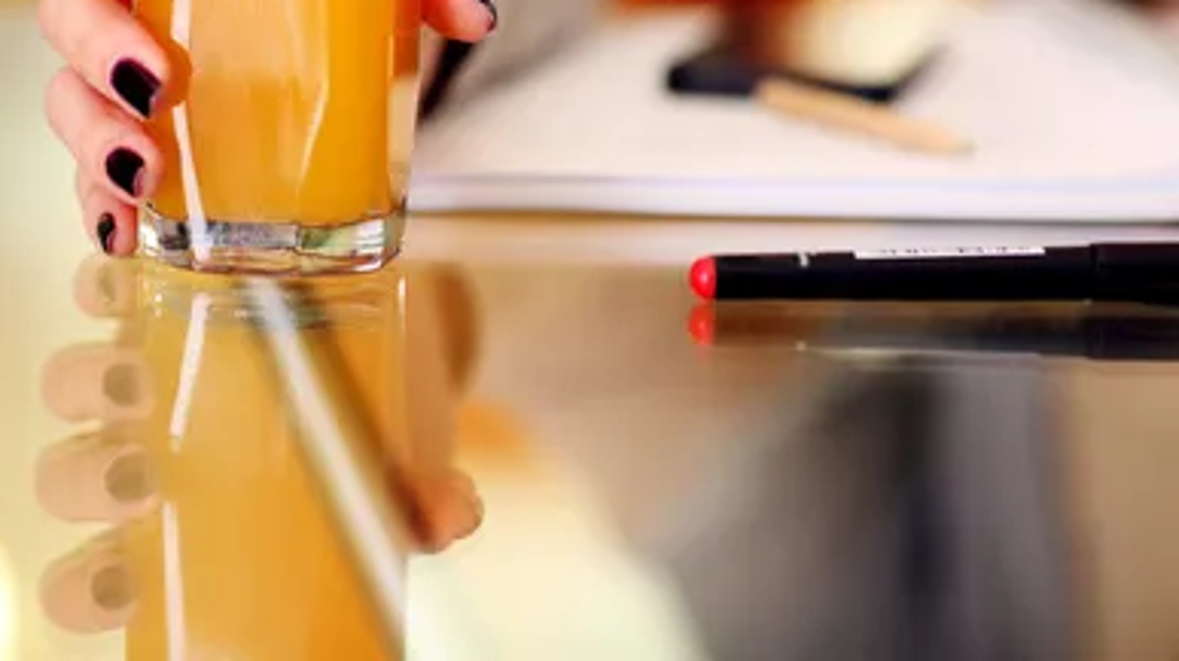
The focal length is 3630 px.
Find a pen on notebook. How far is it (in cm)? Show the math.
Position in the image: (857, 117)
Edges: (757, 89), (970, 150)
Apparent span = √((970 - 757)² + (150 - 89)²) = 222 px
Real span ≈ 5.9 cm
Depth = focal length × real span / apparent span = 3630 × 5.9 / 222 = 96.5 cm
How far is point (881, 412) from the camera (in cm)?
74.1
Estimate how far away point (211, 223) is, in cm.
82.8
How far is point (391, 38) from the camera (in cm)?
83.2
